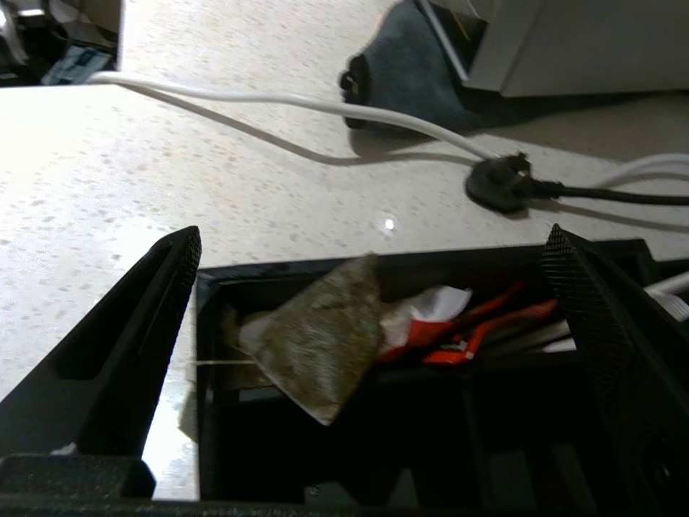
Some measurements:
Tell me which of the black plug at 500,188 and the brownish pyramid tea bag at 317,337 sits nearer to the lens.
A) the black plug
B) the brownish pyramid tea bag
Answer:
B
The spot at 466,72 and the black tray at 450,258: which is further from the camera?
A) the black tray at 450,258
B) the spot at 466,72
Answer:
B
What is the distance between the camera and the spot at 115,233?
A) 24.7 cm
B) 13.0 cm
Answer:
A
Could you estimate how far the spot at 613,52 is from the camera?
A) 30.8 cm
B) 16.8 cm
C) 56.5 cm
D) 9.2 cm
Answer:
A
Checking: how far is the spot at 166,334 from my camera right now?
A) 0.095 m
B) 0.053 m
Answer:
A
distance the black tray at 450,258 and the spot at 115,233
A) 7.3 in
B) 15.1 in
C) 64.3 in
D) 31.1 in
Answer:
A
